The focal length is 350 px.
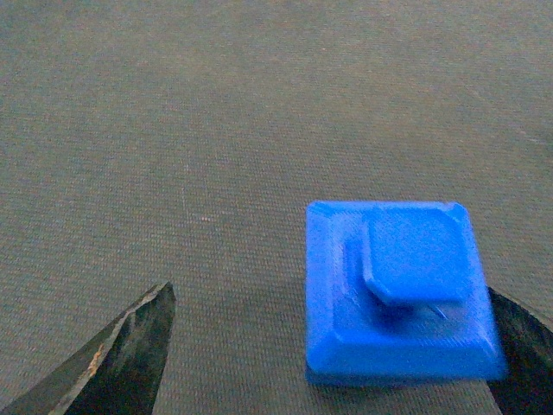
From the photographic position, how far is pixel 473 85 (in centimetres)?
23.1

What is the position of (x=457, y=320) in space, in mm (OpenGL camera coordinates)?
(37, -23, -75)

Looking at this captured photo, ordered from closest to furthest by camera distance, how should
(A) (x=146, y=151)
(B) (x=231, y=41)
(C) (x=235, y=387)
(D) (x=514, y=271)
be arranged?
(C) (x=235, y=387) < (D) (x=514, y=271) < (A) (x=146, y=151) < (B) (x=231, y=41)

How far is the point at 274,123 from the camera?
0.218m

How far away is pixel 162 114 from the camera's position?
224 mm

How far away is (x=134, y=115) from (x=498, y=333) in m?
0.225

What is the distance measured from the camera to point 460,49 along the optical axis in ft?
0.830

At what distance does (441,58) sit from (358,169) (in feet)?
0.404

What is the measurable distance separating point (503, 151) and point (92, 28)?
312mm

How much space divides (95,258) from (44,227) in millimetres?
37

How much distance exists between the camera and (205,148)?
20.8 cm

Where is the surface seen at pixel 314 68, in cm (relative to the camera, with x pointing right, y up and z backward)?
(2.1, 10.4, -24.5)

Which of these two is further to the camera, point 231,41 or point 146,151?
point 231,41

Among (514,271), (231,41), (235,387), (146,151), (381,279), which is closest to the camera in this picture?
(381,279)

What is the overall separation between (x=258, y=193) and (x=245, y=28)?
6.42 inches

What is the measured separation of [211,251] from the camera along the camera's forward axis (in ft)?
0.560

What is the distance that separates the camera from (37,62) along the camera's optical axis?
256 mm

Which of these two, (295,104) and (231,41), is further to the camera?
(231,41)

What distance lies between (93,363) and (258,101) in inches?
7.58

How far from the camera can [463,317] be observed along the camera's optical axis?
0.075m

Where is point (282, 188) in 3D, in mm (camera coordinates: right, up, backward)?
(-1, 15, -190)

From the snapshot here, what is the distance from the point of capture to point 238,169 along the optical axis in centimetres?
19.8

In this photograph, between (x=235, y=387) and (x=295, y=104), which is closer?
(x=235, y=387)
